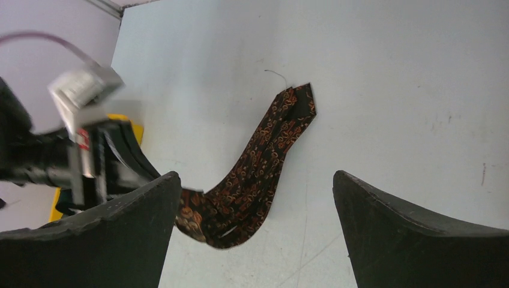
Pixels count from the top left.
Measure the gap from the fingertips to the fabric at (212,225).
Around 183 millimetres.

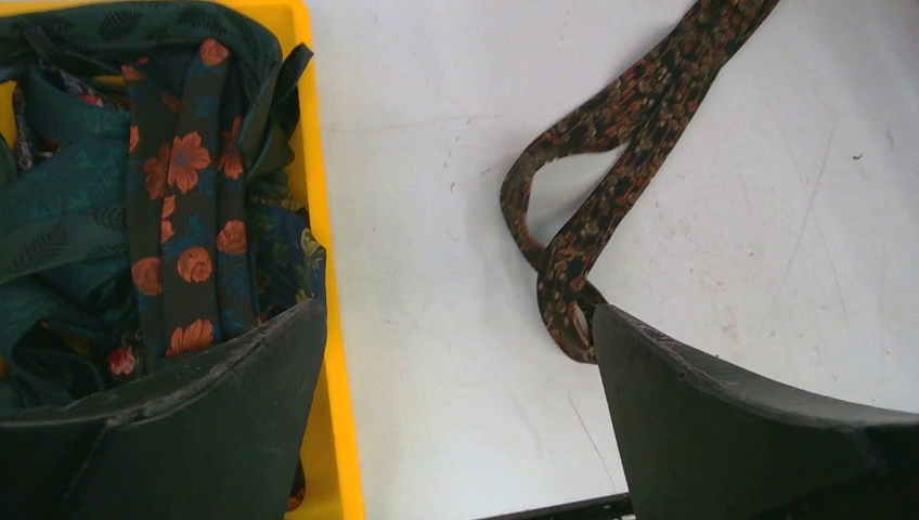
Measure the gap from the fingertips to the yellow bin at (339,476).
Around 167 millimetres.

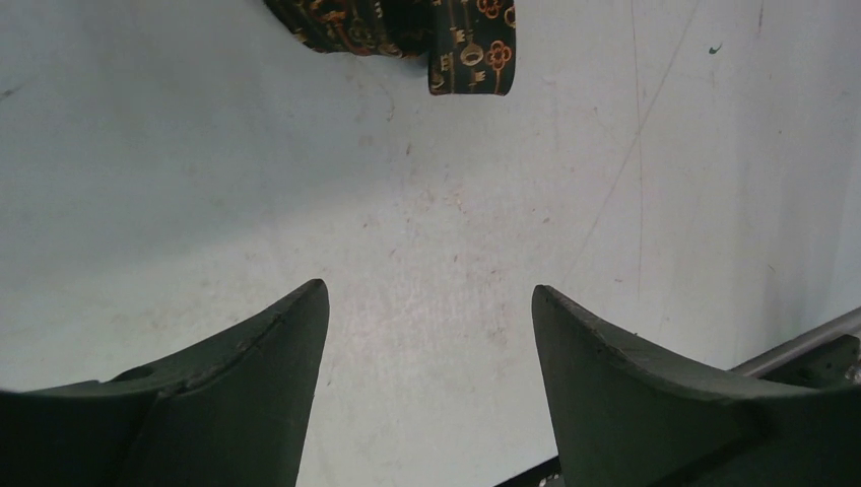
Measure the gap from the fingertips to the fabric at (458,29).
Around 98 millimetres.

